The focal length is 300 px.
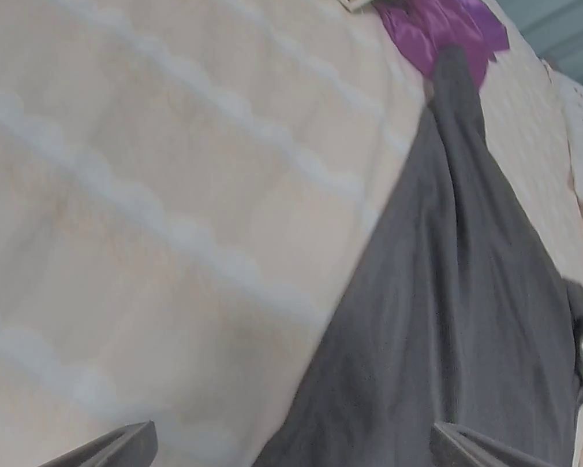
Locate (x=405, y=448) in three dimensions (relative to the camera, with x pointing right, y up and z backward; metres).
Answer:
(0.071, -0.129, -0.146)

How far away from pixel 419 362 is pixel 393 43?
11.21 inches

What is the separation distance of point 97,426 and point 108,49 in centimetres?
18.0

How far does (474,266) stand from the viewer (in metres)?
0.209

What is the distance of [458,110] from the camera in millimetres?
251

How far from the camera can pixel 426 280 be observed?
0.185m

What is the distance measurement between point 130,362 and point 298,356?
77mm

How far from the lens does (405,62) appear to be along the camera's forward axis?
266 mm

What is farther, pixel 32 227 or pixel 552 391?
pixel 552 391

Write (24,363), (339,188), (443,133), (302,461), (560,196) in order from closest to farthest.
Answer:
(24,363) < (302,461) < (339,188) < (443,133) < (560,196)

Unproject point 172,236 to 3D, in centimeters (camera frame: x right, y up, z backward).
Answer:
(-5.2, 0.0, -12.7)

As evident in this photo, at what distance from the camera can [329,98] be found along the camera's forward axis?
19.7 cm

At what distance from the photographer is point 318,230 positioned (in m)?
0.164

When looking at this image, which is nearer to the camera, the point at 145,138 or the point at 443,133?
the point at 145,138

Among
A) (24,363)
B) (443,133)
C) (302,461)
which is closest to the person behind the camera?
(24,363)

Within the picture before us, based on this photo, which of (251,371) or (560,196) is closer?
(251,371)

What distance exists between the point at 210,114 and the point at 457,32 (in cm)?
27.1

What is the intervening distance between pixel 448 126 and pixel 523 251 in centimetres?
16.2

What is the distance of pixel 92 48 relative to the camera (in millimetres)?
129

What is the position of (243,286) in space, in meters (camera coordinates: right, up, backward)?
(-0.022, -0.024, -0.135)

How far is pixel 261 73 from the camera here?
0.577 ft

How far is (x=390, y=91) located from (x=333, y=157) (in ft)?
0.343

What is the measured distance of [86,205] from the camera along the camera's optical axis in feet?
0.368
